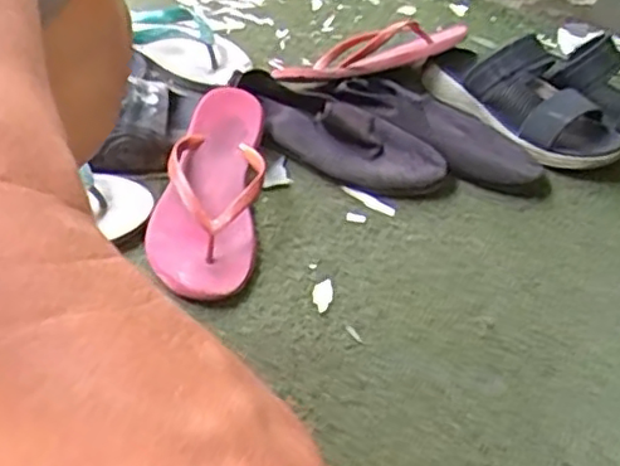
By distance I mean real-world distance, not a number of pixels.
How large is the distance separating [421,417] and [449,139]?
12.75 inches

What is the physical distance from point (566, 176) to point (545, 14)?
41.0 centimetres

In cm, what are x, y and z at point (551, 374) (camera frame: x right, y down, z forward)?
(19.7, 11.5, 62.5)

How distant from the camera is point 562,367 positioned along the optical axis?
24.85 inches

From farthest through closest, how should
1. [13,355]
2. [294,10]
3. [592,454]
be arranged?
[294,10] > [592,454] > [13,355]

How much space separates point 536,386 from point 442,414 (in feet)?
0.296

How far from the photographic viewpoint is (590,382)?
0.625 meters

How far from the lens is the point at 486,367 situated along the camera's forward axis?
0.619 meters

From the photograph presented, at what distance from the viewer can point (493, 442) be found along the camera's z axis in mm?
571

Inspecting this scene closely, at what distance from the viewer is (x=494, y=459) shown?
563mm

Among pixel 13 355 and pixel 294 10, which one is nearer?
pixel 13 355

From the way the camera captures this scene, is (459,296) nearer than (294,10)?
Yes

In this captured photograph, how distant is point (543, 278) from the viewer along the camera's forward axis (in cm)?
69.9

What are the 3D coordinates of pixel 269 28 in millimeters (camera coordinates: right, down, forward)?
(-55, -278, 1010)

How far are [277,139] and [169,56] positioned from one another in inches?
8.83

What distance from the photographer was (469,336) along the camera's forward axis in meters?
0.638

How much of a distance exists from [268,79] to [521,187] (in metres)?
0.291

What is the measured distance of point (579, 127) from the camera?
2.714 ft

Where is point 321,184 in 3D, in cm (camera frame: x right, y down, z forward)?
(1.2, -5.0, 77.6)

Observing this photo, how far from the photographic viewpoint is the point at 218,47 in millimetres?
910

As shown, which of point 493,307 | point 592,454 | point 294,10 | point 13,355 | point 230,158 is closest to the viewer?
point 13,355

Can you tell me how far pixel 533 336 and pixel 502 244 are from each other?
109mm

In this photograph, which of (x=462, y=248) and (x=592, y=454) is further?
(x=462, y=248)
